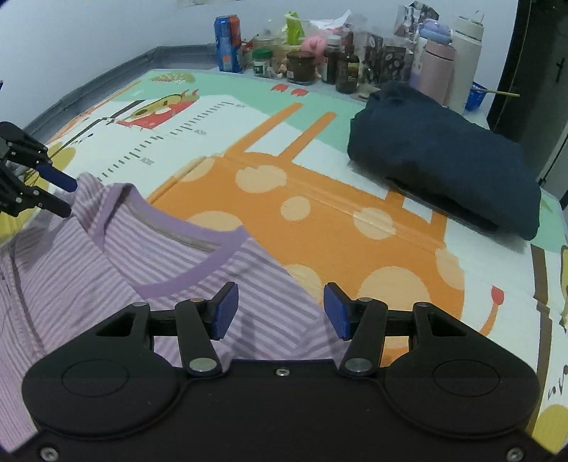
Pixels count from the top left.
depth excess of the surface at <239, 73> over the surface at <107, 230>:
34.5 centimeters
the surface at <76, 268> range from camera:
19.8 centimeters
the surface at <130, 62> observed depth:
133.6 centimeters
